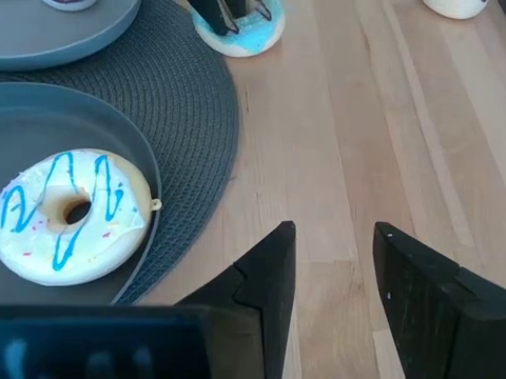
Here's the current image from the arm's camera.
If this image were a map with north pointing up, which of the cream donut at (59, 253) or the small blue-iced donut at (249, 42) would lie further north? the small blue-iced donut
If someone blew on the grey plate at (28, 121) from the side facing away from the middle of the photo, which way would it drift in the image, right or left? right
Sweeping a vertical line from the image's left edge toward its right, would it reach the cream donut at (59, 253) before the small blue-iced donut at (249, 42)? yes
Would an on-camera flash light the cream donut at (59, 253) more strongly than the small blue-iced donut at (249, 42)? yes
